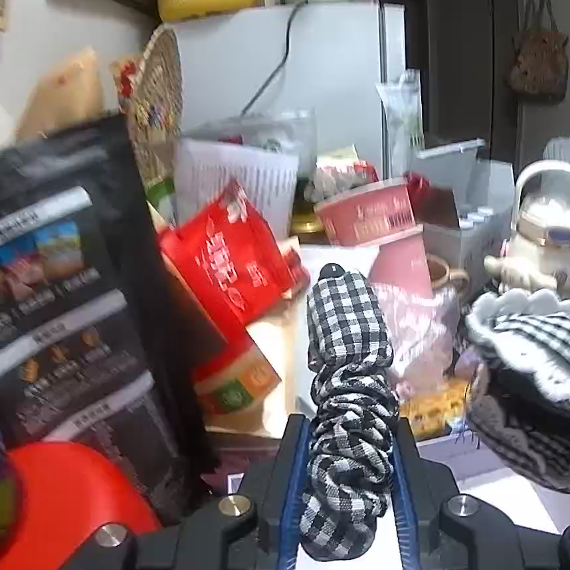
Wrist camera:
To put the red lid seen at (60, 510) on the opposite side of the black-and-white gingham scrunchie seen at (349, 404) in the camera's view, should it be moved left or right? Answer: Right
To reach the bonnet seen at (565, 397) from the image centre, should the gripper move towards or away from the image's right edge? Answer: Towards
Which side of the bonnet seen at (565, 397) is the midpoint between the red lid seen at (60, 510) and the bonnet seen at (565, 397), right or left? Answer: Left
